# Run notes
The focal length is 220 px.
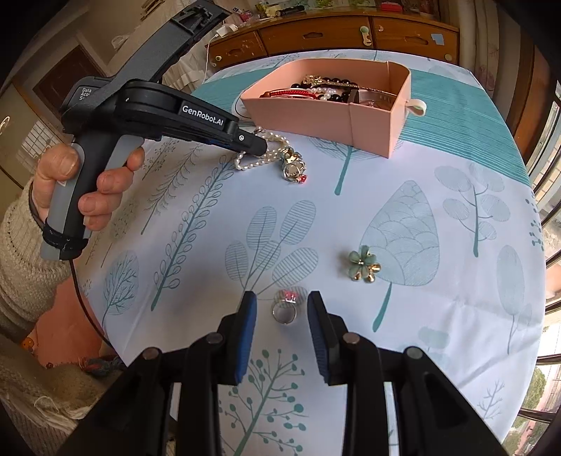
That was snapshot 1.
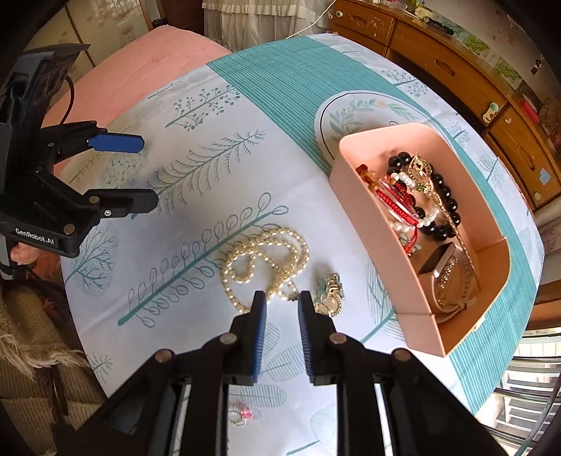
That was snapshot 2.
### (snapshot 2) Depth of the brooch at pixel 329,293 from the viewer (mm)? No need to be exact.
147 mm.

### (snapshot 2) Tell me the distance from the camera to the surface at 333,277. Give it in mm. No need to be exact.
151 mm.

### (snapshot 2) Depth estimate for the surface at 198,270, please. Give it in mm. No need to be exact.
165 mm.

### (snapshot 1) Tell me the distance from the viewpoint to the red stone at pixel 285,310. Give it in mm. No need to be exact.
139 mm.

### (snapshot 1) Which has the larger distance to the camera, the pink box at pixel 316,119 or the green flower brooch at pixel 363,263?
The pink box.

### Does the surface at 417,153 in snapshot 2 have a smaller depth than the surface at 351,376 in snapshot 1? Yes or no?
No.

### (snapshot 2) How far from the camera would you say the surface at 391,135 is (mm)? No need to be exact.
159 mm.

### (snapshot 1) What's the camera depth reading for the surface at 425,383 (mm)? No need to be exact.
48 mm.

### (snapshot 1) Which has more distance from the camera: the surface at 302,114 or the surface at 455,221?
The surface at 302,114.

